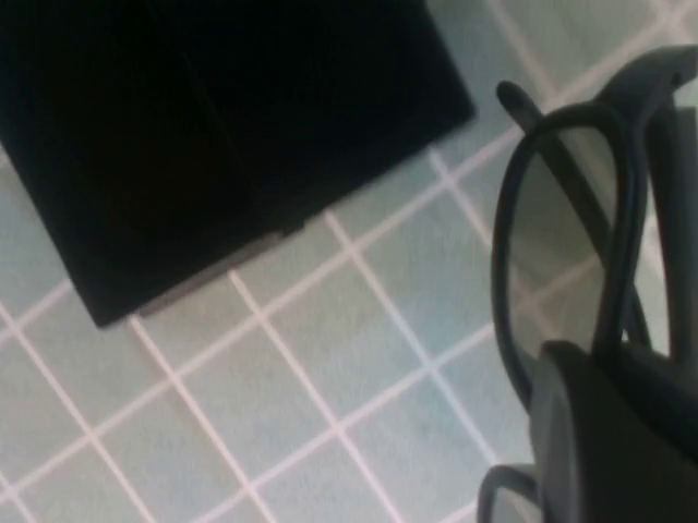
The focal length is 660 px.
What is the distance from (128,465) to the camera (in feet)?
0.85

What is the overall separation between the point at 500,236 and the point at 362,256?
0.166 feet

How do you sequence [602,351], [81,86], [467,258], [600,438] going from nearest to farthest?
1. [600,438]
2. [602,351]
3. [81,86]
4. [467,258]

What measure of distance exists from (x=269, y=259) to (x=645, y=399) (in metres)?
0.17

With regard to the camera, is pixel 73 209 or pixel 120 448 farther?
pixel 120 448

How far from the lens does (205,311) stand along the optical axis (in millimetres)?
252

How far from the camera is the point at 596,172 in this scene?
9.04 inches

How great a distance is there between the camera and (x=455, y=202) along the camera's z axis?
0.24m

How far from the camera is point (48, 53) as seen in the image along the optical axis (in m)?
0.21

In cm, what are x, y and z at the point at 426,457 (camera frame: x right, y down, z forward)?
(3.0, 6.9, 25.1)

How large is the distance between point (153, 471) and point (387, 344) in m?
0.10

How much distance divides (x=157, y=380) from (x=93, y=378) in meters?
0.03

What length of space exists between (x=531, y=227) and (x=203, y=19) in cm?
13.3

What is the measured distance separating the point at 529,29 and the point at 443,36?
0.099 feet

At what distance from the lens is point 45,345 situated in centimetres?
25.7

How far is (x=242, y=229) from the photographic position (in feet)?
0.69

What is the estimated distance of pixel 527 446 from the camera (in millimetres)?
248

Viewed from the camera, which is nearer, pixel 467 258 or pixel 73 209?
pixel 73 209

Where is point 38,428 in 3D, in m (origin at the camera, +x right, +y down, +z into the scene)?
(-0.120, 0.060, 0.260)

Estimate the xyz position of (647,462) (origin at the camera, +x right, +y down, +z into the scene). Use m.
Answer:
(0.035, 0.022, 0.077)

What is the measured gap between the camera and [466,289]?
0.24m

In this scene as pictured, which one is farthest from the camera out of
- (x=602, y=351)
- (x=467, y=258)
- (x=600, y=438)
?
(x=467, y=258)
